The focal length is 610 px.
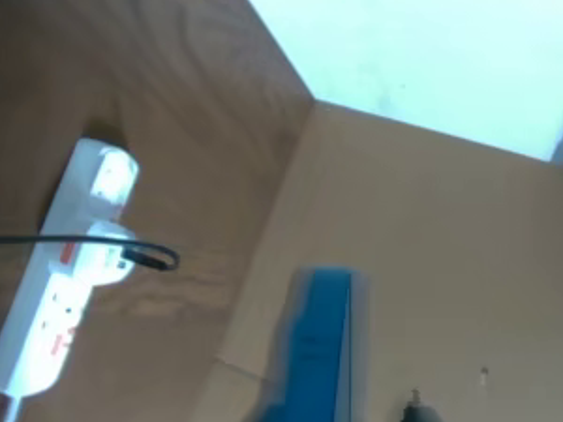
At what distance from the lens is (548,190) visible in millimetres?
774

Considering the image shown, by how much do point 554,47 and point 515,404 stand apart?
45.6 centimetres

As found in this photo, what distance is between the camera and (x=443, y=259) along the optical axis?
80.6 centimetres

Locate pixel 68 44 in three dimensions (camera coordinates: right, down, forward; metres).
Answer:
(-0.151, -0.120, 0.458)

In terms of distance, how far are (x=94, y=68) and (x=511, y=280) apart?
0.560 meters

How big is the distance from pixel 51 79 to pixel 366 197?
502 millimetres

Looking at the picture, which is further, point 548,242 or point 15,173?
point 548,242

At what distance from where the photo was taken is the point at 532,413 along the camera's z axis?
0.727 metres

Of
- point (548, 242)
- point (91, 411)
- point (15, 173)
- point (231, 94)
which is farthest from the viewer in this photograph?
point (548, 242)

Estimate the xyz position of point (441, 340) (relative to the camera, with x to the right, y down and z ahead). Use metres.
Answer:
(0.213, 0.171, 0.786)

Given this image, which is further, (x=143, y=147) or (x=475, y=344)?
(x=475, y=344)

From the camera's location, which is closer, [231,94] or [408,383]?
[231,94]

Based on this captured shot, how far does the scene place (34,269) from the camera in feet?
1.584

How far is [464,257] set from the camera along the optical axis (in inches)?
31.36

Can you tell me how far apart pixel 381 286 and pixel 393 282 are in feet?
0.054

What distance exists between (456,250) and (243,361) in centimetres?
33.9

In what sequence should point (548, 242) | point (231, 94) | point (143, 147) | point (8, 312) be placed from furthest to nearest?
1. point (548, 242)
2. point (231, 94)
3. point (143, 147)
4. point (8, 312)

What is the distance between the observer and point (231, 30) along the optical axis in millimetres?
653

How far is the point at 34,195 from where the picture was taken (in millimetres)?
477

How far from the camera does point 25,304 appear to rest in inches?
18.95

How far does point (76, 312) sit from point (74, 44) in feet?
0.701

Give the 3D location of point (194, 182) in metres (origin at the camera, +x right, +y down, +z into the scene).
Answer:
(-0.093, -0.031, 0.685)

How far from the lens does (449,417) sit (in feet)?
2.503
